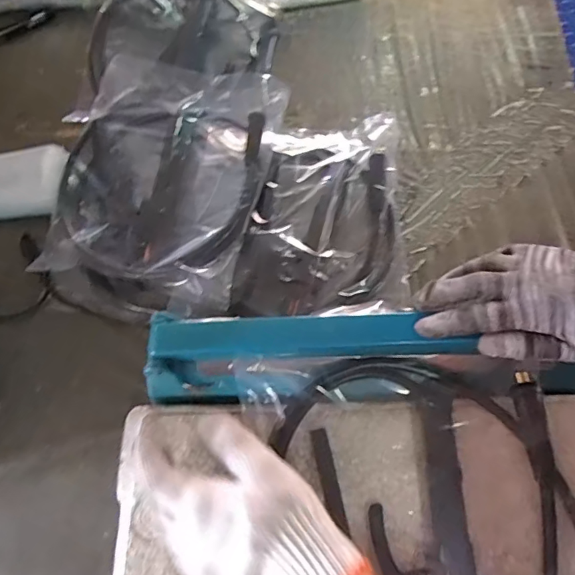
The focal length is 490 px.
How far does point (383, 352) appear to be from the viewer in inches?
15.79

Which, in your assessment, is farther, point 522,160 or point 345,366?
point 522,160

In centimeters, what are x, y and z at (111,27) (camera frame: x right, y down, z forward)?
(-23.7, -35.1, 66.0)

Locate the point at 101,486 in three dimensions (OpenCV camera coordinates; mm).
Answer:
(-174, 186, 457)

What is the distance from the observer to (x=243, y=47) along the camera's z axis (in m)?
0.682

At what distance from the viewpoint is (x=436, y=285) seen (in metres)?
0.381

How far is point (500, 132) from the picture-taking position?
605 mm

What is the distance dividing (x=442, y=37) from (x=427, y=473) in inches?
23.23

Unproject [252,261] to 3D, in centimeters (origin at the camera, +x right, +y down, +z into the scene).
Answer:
(-3.6, -2.7, 50.6)

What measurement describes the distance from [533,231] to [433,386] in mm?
253

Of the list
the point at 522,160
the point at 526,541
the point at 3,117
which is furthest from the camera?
the point at 3,117

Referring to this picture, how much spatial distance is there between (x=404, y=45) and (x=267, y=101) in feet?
0.774

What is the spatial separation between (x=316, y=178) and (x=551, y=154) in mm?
287

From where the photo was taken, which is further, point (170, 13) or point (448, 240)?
point (170, 13)

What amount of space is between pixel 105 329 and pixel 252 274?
172 millimetres

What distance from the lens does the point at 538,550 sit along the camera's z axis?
0.360 m

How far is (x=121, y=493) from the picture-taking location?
397 millimetres

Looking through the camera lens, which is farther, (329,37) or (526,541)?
(329,37)

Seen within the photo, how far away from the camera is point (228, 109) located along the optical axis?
608 mm

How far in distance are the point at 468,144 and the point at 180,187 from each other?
352mm

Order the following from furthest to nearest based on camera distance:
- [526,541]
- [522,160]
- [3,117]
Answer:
[3,117] → [522,160] → [526,541]

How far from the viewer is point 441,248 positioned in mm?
542

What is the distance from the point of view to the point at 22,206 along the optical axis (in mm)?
574
